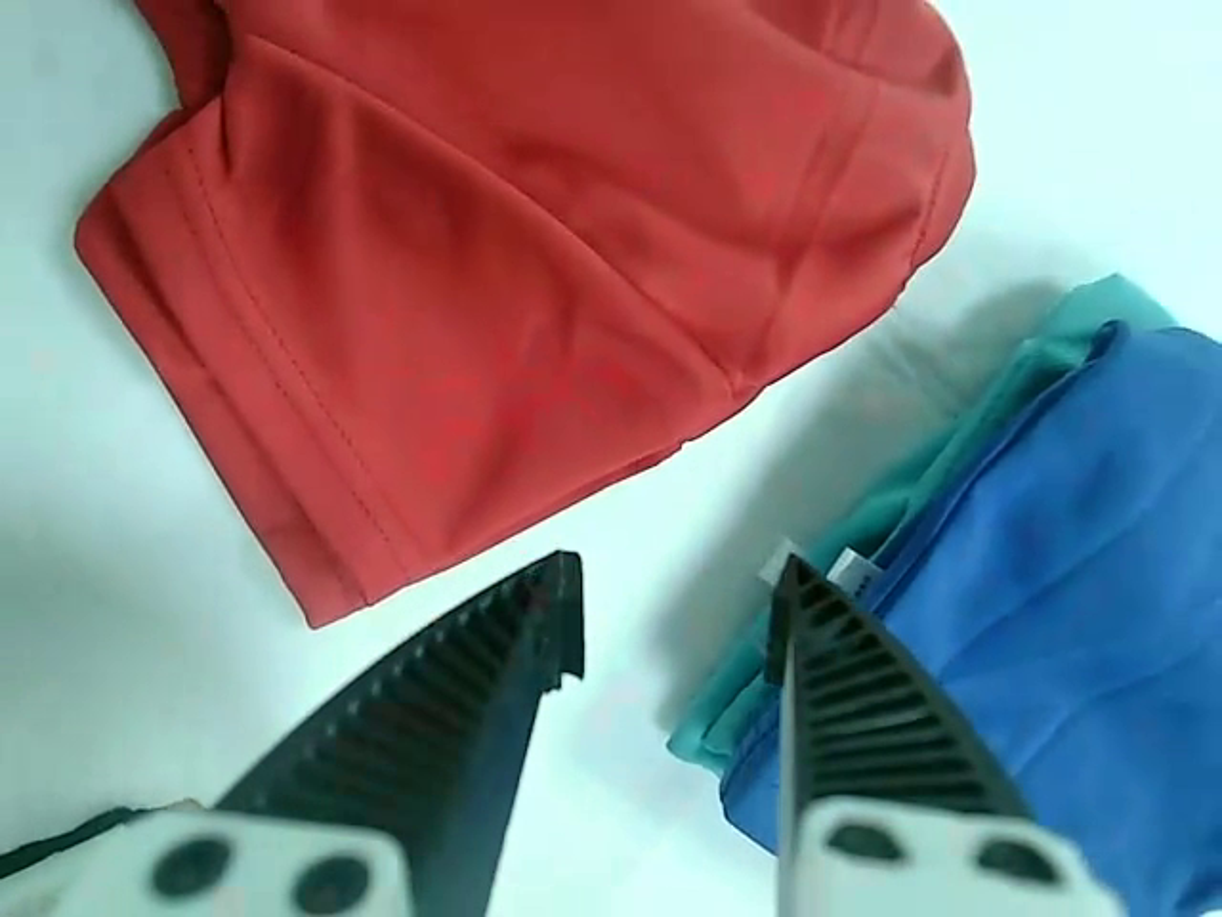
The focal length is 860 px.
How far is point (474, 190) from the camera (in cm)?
19.5
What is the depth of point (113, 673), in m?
0.20
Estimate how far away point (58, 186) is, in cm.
18.4
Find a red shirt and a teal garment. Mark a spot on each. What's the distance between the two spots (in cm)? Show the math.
Red shirt: pixel (443, 258), depth ≈ 19.9 cm
Teal garment: pixel (718, 715), depth ≈ 22.3 cm
Difference across the image ≈ 13.0 cm
Depth difference = 22.3 − 19.9 = 2.4 cm
Distance = √(difference across the image² + depth difference²) = √(13.0² + 2.4²) = 13.2 cm
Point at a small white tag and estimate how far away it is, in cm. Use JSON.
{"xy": [854, 572], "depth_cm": 20.2}
